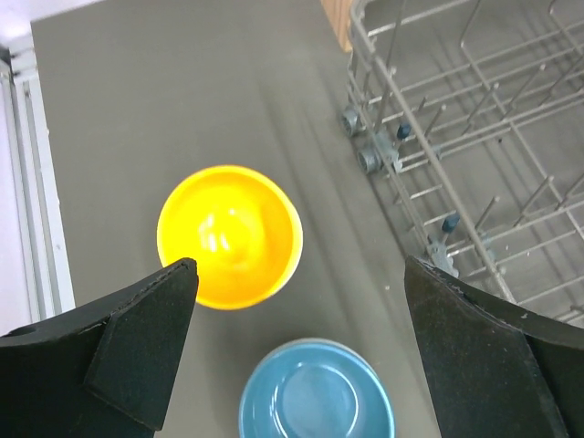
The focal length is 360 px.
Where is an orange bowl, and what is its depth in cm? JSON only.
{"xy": [228, 236], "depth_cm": 30.8}
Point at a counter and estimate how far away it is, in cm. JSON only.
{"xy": [137, 109], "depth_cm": 42.8}
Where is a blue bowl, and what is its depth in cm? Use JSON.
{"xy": [315, 393], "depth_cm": 30.0}
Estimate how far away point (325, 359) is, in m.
0.29
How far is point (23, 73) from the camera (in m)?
0.48
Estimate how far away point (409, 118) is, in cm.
23.2
